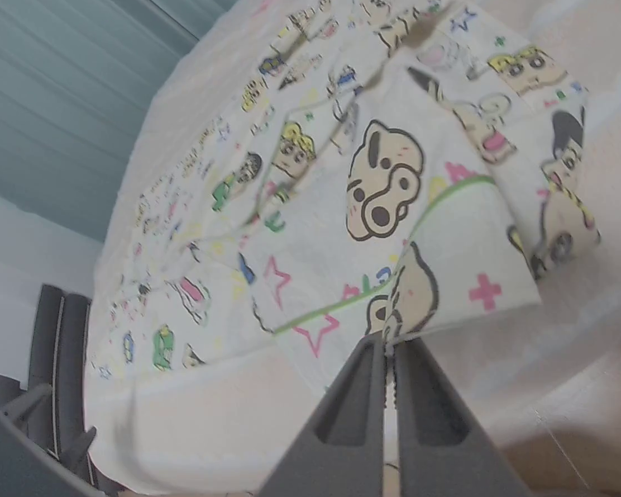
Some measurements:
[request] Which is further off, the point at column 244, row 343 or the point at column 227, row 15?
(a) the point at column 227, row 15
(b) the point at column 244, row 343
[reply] a
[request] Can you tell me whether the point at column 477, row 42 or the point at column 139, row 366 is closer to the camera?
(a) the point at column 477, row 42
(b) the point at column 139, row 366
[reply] a
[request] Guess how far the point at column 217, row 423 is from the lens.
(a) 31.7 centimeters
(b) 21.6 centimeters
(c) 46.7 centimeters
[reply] b
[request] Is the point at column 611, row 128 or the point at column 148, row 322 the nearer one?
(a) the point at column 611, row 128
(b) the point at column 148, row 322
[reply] a
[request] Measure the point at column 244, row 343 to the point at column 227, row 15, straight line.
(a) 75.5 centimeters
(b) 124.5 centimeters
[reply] b
